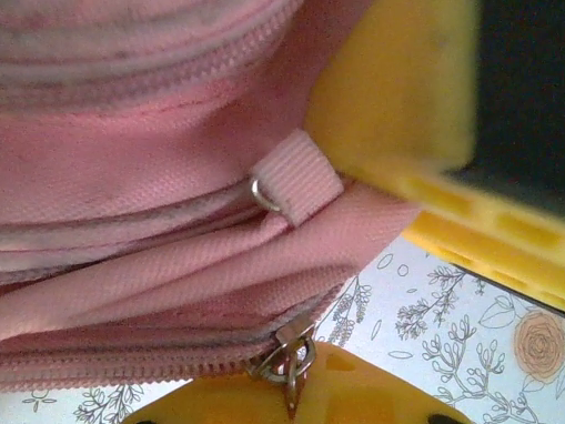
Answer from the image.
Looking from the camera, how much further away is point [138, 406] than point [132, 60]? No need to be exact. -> ~10 centimeters
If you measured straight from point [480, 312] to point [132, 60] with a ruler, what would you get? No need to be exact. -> ~22 centimeters
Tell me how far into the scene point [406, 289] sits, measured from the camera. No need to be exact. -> ~22 centimeters
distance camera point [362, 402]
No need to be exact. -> ~7 centimeters
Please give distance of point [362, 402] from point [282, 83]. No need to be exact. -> ~6 centimeters
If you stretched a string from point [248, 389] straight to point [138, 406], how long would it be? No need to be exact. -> ~12 centimeters
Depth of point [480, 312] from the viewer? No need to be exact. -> ~23 centimeters
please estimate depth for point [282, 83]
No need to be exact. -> ~8 centimeters
